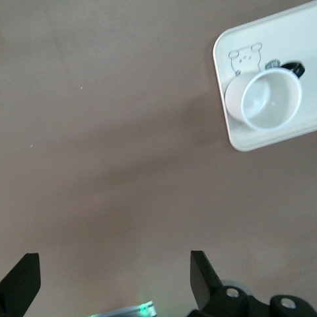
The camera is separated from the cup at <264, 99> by 18.5in.
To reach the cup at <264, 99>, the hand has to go right.
